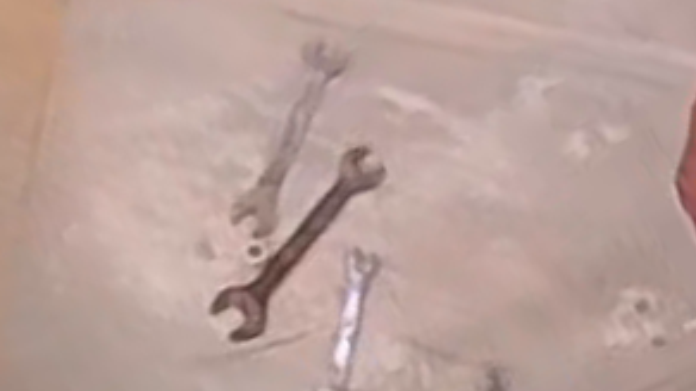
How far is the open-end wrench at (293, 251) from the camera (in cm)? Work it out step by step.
Opposite edges: (382, 163), (228, 335)
Physical size parallel to the image plane ≈ 15.1 cm
Size in the image = sqrt((382 - 228)^2 + (335 - 163)^2) = 231 px
Focal length ≈ 1720 px
Distance from the camera = focal length * physical size / size in the image = 1720 * 15.1 / 231 = 112.4 cm
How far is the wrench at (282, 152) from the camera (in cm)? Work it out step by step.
Opposite edges: (334, 44), (249, 236)
Physical size parallel to the image plane ≈ 14.2 cm
Size in the image = sqrt((334 - 249)^2 + (236 - 44)^2) = 210 px
Distance from the camera = focal length * physical size / size in the image = 1720 * 14.2 / 210 = 116.3 cm
